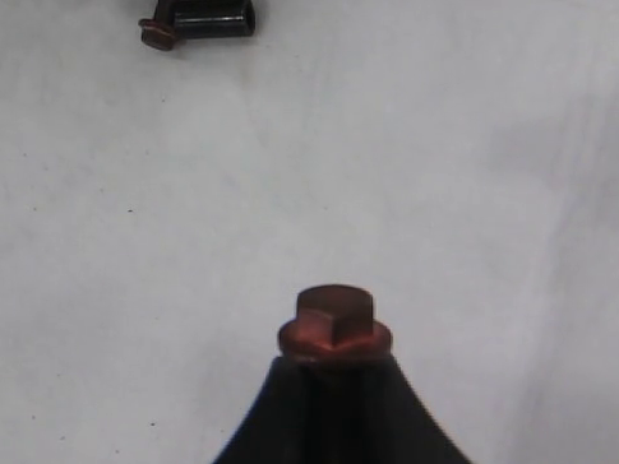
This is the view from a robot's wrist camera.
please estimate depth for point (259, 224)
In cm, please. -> 30.5cm
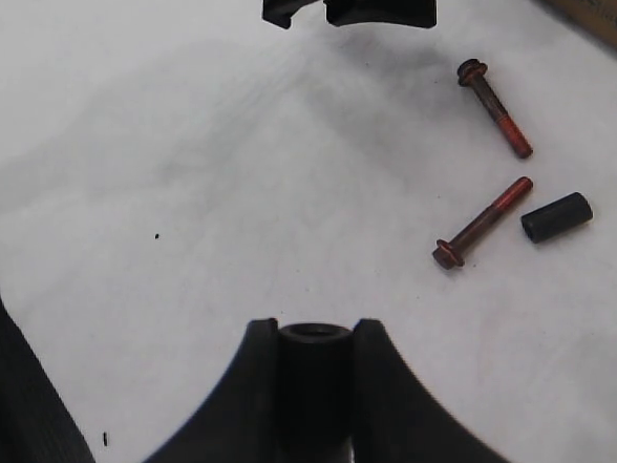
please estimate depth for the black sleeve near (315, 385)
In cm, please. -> 10.1cm
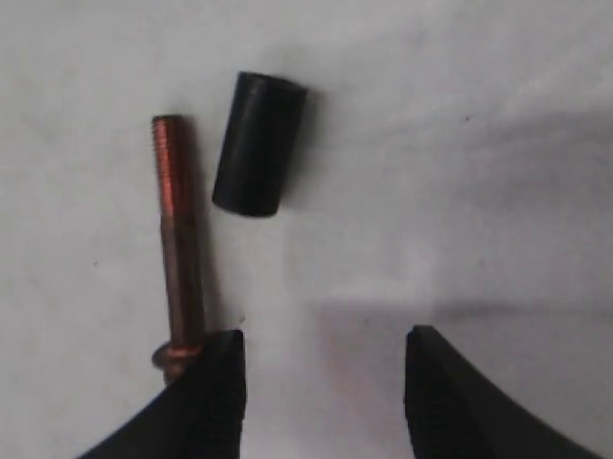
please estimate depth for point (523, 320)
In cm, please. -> 14.9cm
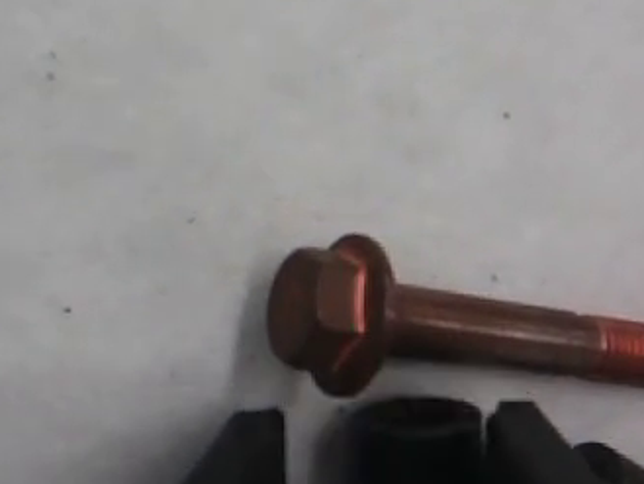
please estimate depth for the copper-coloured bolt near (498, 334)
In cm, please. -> 12.8cm
